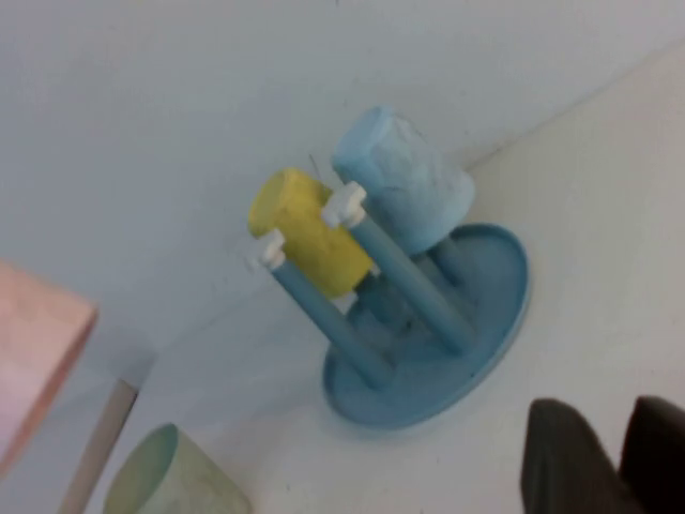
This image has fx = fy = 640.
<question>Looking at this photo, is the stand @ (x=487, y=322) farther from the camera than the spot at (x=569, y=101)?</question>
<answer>nope</answer>
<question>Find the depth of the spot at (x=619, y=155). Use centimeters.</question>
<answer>42.3 cm</answer>
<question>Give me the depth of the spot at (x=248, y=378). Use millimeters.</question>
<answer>515 mm</answer>
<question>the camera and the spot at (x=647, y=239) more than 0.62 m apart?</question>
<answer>nope</answer>
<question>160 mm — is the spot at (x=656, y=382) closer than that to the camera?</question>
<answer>nope</answer>
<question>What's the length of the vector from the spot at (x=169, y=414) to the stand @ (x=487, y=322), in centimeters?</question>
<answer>30.0 cm</answer>
